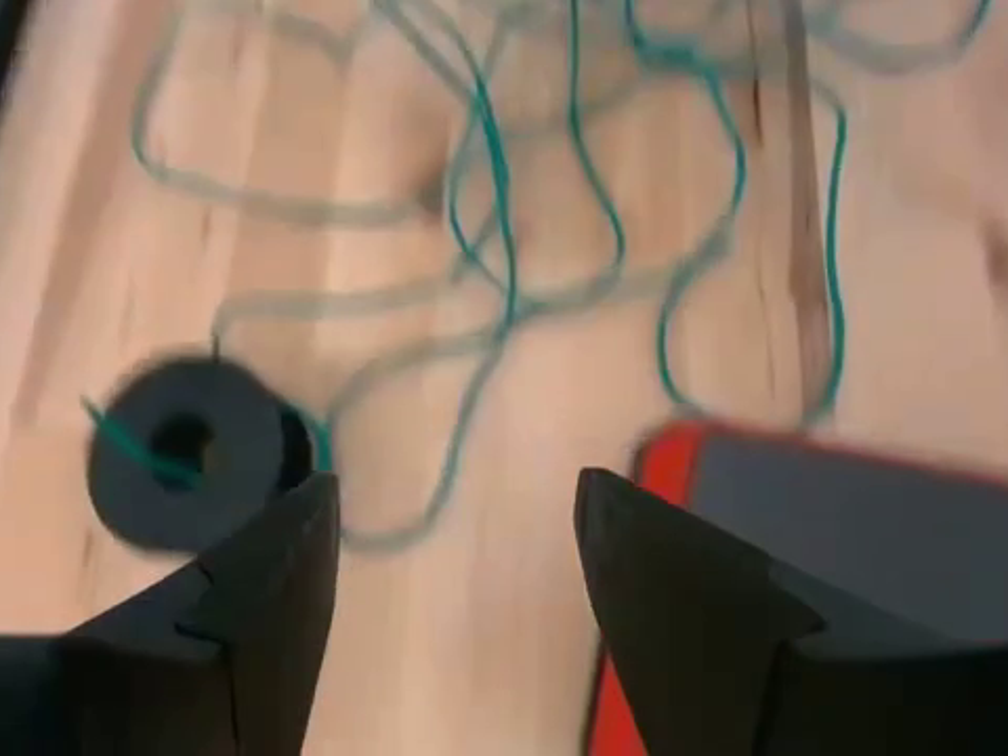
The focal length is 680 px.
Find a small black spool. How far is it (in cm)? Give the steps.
Location: (196, 408)
Opposite edges: (99, 517), (270, 391)
Span in the image = sqrt((270 - 99)**2 + (517 - 391)**2) = 212 px
Physical span ~ 6.7 cm
Distance from the camera = focal length * physical span / span in the image = 680 * 6.7 / 212 = 21.5 cm
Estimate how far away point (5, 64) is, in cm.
33.7
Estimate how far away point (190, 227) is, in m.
0.29
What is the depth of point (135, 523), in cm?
21.1
